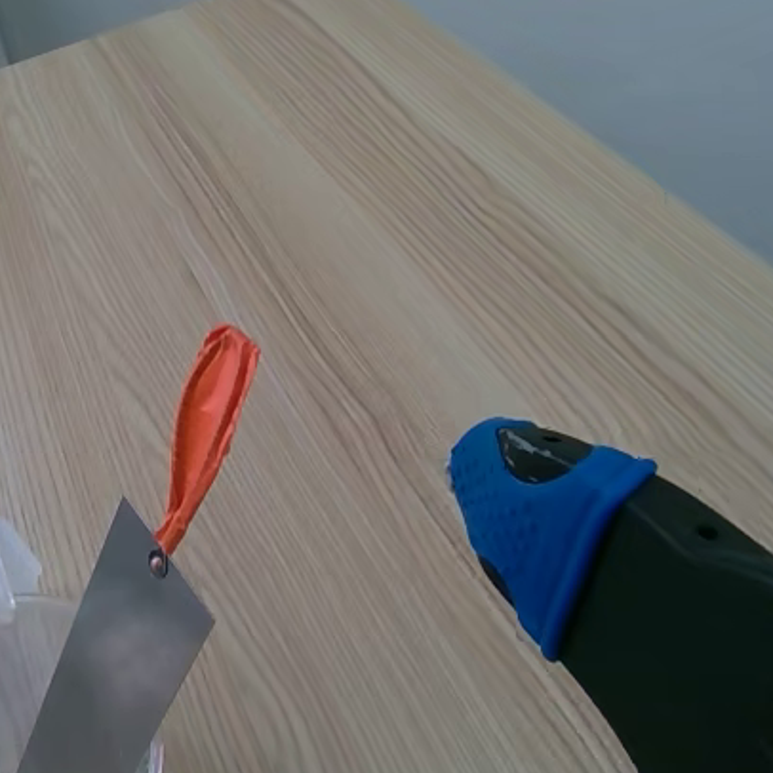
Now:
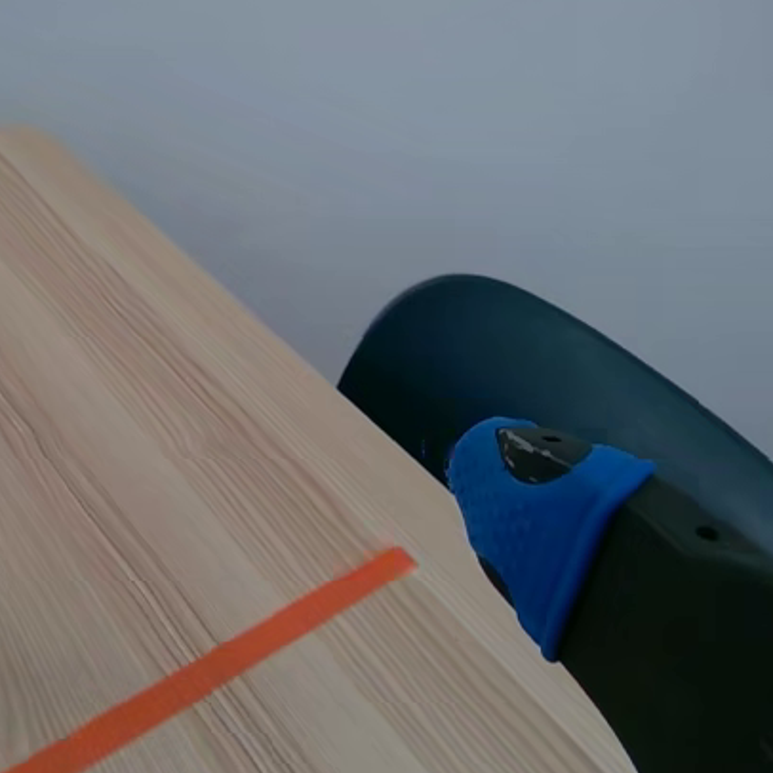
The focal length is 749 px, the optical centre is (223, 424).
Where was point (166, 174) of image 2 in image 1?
[498, 12]
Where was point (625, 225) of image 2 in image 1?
out of view
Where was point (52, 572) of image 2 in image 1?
[415, 662]
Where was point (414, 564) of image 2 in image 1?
out of view
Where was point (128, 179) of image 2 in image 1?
[445, 27]
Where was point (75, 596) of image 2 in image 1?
[455, 712]
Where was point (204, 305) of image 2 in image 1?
[617, 202]
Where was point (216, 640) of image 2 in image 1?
out of view
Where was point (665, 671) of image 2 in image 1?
on the gripper
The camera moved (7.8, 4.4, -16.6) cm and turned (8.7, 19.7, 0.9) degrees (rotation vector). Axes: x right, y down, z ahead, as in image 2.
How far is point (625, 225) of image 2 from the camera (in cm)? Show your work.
In image 1: out of view, so can't triangulate
Estimated depth ≈ 95.4 cm
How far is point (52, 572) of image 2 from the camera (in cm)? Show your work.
In image 1: (415, 662)
Lens distortion: small
With the camera's turn undone = (415, 662) rotated by (-8.7, -19.7, -0.9) degrees = (161, 785)
Parallax in y = 785 - 572 = 213 px
Pixels from centre = 785 - 424 = 361 px
Depth = (focal length × move down - pixels from centre × move ahead) / parallax = (749 × 4.4 - 361 × (-16.6)) / 213 = (3295.6 - (-5992.6)) / 213 = 9288.2 / 213 = 43.6 cm
